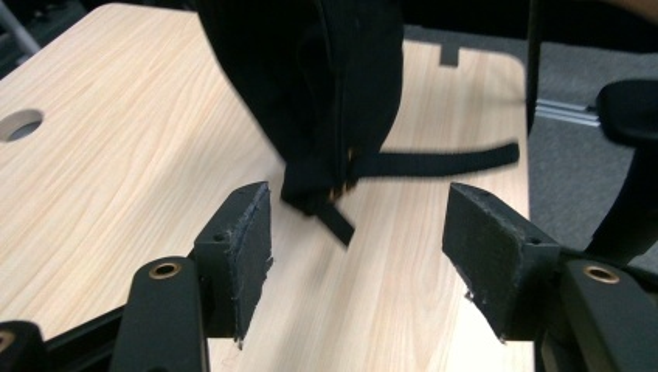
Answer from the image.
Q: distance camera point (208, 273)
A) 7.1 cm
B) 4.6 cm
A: A
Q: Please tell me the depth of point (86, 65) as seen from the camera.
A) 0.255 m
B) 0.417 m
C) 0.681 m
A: B
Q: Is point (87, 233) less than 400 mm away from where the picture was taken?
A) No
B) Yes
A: B
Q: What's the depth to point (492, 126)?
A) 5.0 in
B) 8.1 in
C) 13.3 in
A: C
